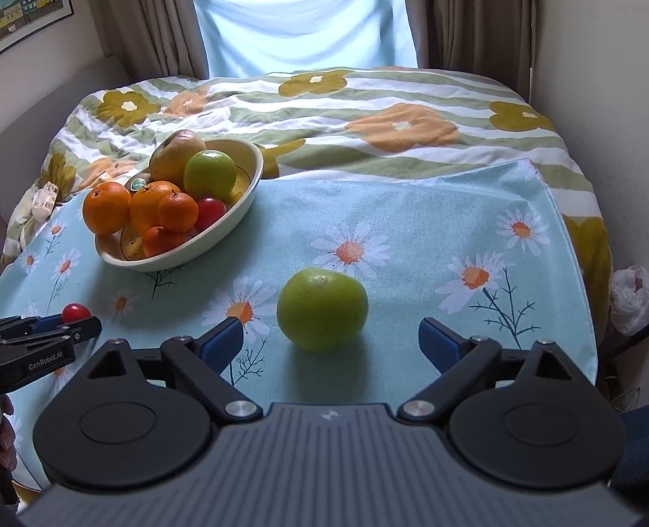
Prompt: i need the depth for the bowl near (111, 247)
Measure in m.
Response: approximately 0.250 m

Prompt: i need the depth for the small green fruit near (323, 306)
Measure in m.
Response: approximately 0.157 m

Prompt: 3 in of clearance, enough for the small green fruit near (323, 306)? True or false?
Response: true

